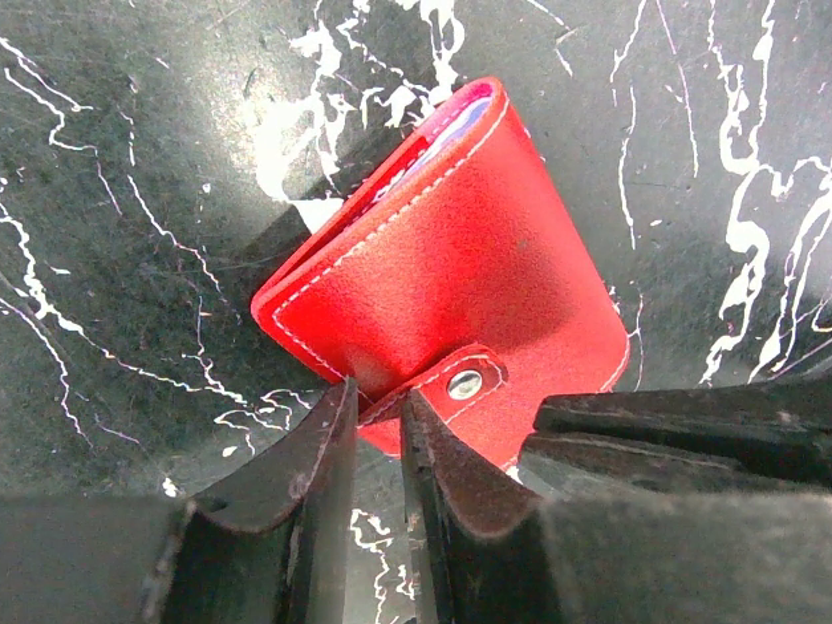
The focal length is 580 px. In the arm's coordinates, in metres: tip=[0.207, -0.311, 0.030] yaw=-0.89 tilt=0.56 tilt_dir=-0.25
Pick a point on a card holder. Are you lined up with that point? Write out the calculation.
Card holder: at (455, 252)
Spot straight below the gripper: (374, 392)
Gap right in the picture ≈ 0.018 m
Gap up in the picture ≈ 0.038 m
Picture right, in the arm's axes = (cos(yaw), sin(yaw)) = (cos(-0.89), sin(-0.89)) = (0.629, -0.777)
Picture up, in the arm's axes = (-sin(yaw), cos(yaw)) = (0.777, 0.629)
Move = gap right · picture right + gap up · picture up = 0.018 · (0.629, -0.777) + 0.038 · (0.777, 0.629) = (0.041, 0.010) m
Target = tip + move = (0.207, -0.311) + (0.041, 0.010) = (0.248, -0.301) m
Distance to move = √(0.041² + 0.010²) = 0.042 m
Lined up (within 0.02 m)? 0.042 ≥ 0.02, so no
